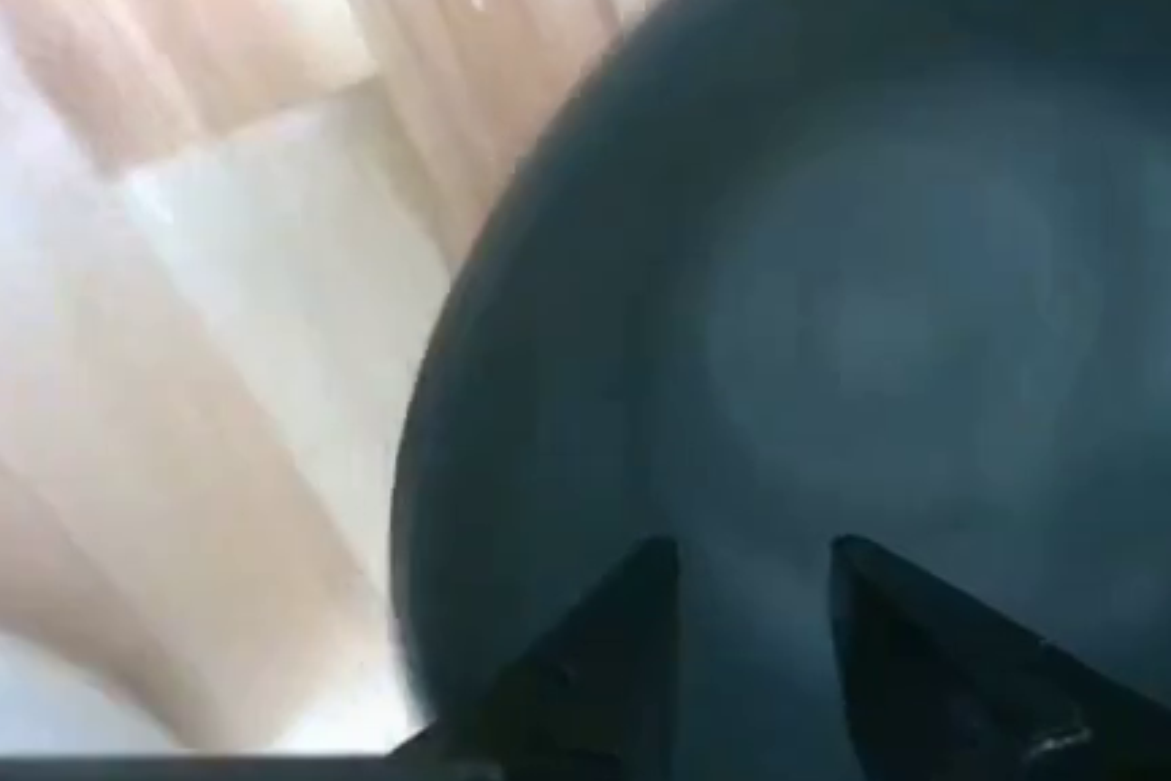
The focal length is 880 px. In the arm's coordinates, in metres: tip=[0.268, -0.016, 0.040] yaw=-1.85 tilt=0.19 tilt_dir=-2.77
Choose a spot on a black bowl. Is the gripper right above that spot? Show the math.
Black bowl: at (1001, 267)
Spot straight below the gripper: (691, 366)
Error right in the picture ≈ 0.049 m
Error up in the picture ≈ 0.020 m
Picture right, in the arm's axes = (cos(yaw), sin(yaw)) = (cos(-1.85), sin(-1.85)) = (-0.276, -0.961)
Picture up, in the arm's axes = (-sin(yaw), cos(yaw)) = (0.961, -0.276)
Move = error right × picture right + error up × picture up = 0.049 × (-0.276, -0.961) + 0.020 × (0.961, -0.276) = (0.006, -0.053) m
Target = tip + move = (0.268, -0.016) + (0.006, -0.053) = (0.274, -0.069) m
Length of the move = √(0.006² + (-0.053)²) = 0.053 m
Lined up (within 0.02 m)? 0.053 ≥ 0.02, so no
